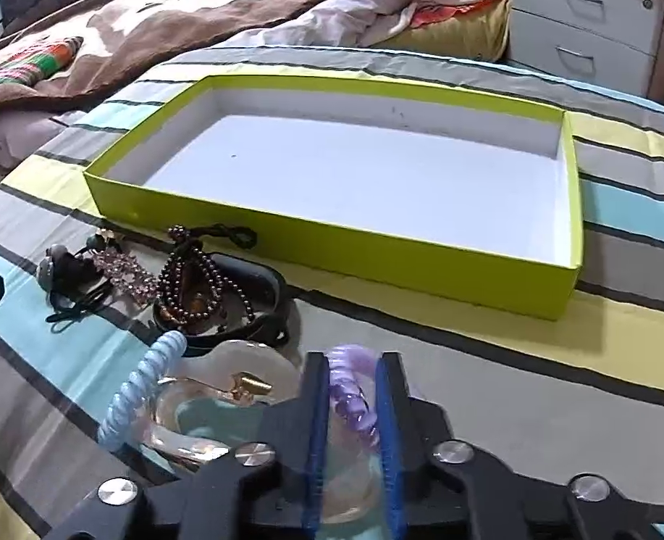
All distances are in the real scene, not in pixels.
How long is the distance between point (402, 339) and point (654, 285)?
136mm

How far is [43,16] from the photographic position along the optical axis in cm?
166.3

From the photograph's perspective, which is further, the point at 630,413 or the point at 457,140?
the point at 457,140

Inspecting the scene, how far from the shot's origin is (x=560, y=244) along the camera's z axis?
0.666 ft

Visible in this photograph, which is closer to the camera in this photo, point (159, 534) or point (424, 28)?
point (159, 534)

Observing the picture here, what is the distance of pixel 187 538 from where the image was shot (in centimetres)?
5.6

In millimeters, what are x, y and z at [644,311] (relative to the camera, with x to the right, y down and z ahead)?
(149, 21, 175)

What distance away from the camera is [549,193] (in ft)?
0.779

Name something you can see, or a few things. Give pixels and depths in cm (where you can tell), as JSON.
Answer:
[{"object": "purple coil hair tie", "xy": [351, 391]}, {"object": "striped cloth", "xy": [604, 370], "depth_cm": 15.8}, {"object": "beaded bracelet", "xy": [200, 280]}, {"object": "lime-green tray", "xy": [351, 241], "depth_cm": 18.8}]

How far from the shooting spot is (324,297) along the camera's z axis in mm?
203

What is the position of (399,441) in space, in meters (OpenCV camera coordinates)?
(0.013, 0.033, 0.082)

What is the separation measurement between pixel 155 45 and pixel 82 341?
66.6 cm

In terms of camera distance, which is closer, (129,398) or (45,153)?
(129,398)

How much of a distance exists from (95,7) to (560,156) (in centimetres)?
197.1

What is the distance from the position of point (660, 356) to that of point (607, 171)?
0.149 meters

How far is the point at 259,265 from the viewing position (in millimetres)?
196

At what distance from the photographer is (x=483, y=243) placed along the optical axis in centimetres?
21.5

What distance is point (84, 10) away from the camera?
4.740ft
